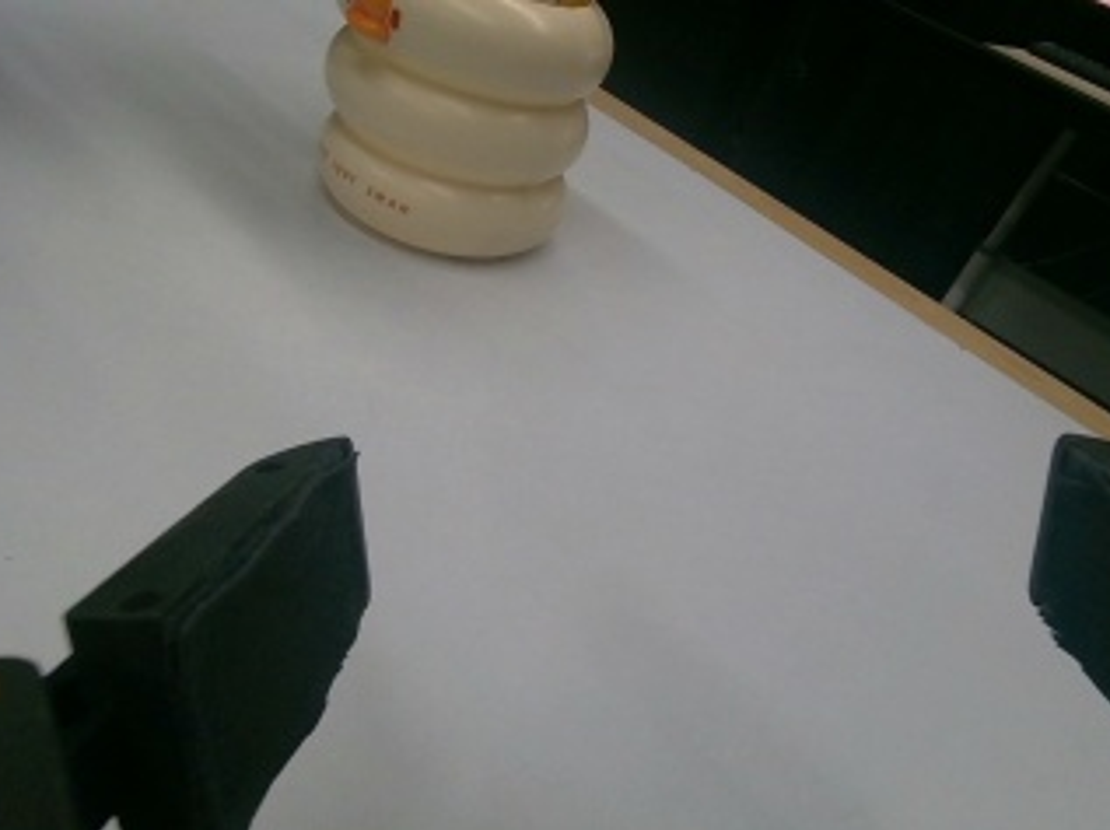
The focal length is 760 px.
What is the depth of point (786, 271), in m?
0.41
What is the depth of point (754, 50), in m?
1.55
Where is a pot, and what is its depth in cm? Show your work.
Pixel: (460, 134)
Edge pixels: (323, 129), (586, 129)
Size in the image = 586 - 323 = 263 px
Actual size ≈ 10.1 cm
Distance from the camera = focal length * actual size / size in the image = 760 * 10.1 / 263 = 29.2 cm
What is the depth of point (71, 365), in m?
0.20
